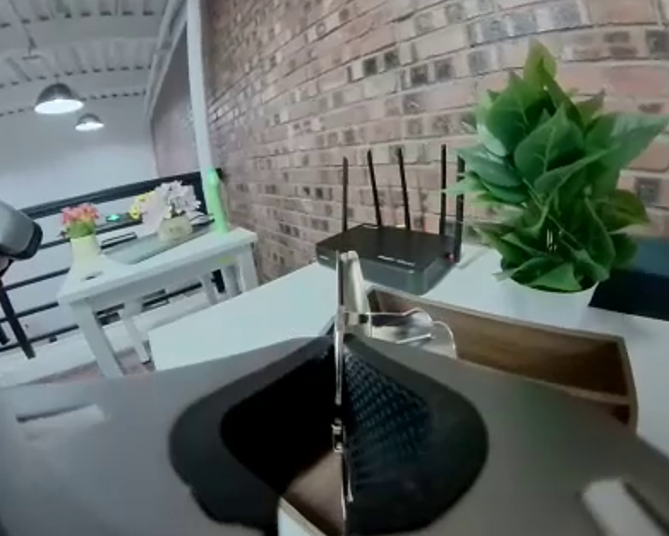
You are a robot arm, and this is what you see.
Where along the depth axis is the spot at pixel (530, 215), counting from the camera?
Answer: 7.6 inches
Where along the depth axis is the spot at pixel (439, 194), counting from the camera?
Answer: 21.7 inches
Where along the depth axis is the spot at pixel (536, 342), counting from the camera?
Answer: 5.8 inches
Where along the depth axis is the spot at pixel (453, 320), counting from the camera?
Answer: 7.3 inches
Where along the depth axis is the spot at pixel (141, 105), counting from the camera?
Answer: 131.2 inches
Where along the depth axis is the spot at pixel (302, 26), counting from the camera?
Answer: 24.7 inches
